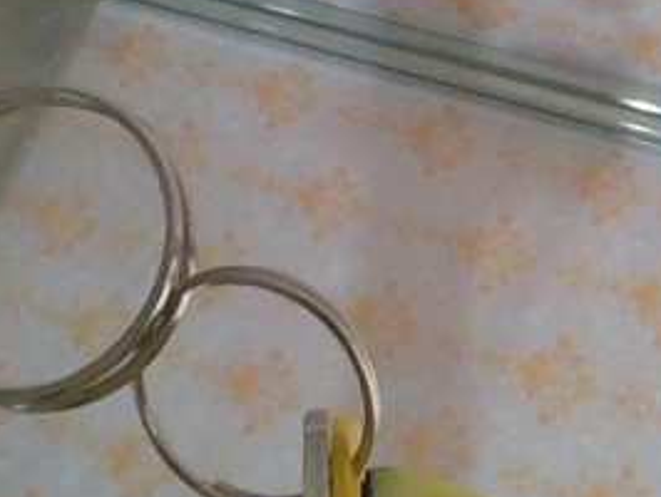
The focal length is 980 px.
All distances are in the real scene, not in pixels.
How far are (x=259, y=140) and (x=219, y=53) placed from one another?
0.082 metres

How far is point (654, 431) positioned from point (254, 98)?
1.211ft

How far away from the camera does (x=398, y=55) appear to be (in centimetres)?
71.7

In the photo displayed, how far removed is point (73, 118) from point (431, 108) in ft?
0.907

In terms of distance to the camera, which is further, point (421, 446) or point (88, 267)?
point (88, 267)

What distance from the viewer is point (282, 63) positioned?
0.749m

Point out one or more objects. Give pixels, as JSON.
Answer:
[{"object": "keyring", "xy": [262, 274]}]

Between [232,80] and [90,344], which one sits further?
[232,80]

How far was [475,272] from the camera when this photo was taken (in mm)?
689

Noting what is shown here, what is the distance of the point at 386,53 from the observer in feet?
2.357

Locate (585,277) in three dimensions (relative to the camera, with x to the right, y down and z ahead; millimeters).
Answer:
(176, 19, 680)

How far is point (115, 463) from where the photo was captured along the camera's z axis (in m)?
0.675

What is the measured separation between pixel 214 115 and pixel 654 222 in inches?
13.03

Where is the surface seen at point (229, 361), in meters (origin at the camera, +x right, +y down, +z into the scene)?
(-0.070, 0.077, 0.688)

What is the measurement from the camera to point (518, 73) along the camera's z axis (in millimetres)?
700

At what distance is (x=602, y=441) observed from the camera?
650 millimetres

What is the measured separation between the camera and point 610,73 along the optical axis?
684 millimetres
